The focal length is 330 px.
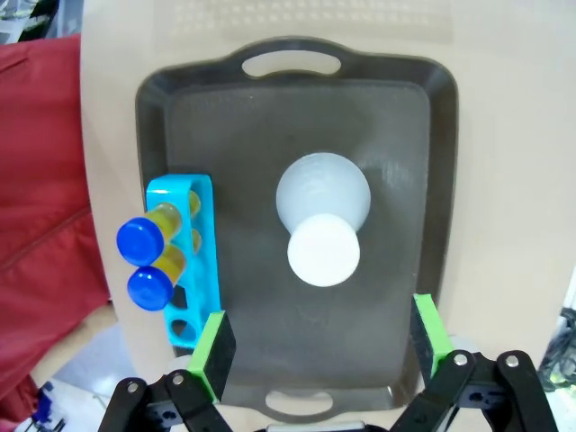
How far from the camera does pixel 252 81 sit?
276 mm

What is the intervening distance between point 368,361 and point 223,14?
1.324 ft

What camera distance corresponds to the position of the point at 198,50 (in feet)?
0.900

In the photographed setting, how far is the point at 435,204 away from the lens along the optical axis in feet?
0.931

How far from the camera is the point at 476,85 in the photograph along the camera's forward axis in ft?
0.850

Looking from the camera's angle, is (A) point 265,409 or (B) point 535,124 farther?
(A) point 265,409

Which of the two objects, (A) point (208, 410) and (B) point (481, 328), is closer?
(A) point (208, 410)

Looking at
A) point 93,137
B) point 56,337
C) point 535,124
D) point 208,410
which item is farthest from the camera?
point 56,337

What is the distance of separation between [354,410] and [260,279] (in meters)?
0.208

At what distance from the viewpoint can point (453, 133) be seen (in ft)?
0.820

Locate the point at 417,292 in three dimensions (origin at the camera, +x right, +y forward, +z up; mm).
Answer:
(133, 321, -74)

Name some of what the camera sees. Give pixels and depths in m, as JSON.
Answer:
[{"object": "translucent white conical flask", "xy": [322, 217], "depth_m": 0.166}, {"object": "blue tube rack", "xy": [194, 270], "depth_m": 0.277}, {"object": "black tray", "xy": [395, 127], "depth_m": 0.277}]

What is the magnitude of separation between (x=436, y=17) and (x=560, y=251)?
0.986 ft

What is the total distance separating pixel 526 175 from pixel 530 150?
2.6 centimetres

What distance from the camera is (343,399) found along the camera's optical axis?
14.39 inches

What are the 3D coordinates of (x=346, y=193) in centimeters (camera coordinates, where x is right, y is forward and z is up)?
(4.2, 23.8, 2.1)

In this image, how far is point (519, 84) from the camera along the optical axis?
251mm

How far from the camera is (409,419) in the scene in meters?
0.068
